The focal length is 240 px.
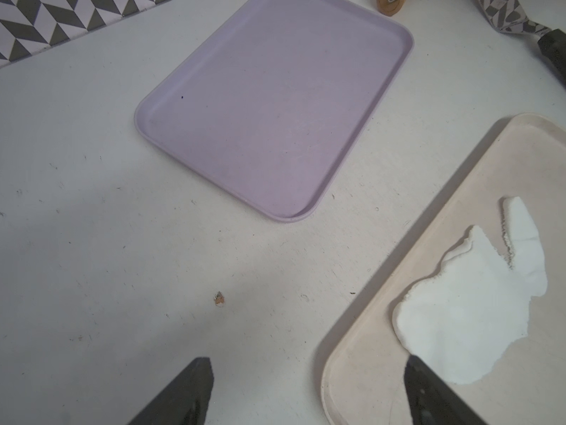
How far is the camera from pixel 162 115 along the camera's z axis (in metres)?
0.28

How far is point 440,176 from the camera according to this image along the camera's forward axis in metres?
0.26

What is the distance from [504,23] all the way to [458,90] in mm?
142

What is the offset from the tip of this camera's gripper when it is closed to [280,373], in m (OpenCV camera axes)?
(-0.002, 0.069, 0.094)

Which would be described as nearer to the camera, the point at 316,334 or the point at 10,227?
the point at 316,334

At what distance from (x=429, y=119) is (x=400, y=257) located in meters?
0.17

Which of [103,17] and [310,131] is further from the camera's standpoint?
[103,17]

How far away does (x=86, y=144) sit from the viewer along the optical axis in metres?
0.27

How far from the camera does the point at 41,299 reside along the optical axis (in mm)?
205

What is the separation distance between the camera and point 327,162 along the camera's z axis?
257 mm

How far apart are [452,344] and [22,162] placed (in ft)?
1.51

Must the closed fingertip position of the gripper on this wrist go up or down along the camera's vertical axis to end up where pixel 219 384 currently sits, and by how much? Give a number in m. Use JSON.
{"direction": "down", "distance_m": 0.075}

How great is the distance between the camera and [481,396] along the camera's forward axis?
191mm

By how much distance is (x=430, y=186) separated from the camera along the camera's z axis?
25.2 cm

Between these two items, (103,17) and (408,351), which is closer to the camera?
(408,351)

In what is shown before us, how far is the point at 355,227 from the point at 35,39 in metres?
0.46

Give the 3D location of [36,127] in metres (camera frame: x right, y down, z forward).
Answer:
(-0.286, -0.092, 0.276)

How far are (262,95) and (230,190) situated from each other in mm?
128

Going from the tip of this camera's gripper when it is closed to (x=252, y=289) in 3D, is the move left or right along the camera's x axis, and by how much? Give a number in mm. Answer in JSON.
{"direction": "left", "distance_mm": 27}

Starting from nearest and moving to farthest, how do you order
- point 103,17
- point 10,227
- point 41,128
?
1. point 10,227
2. point 41,128
3. point 103,17

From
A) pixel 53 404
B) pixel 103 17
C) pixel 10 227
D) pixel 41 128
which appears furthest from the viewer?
pixel 103 17

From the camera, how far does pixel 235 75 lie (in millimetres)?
303

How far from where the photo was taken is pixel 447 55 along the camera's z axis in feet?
1.06

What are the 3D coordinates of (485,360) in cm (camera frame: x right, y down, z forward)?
(17.1, 11.7, 19.8)

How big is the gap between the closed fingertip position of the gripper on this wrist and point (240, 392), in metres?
0.12

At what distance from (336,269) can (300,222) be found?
0.173 feet

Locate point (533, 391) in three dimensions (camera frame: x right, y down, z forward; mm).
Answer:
(208, 138, 193)
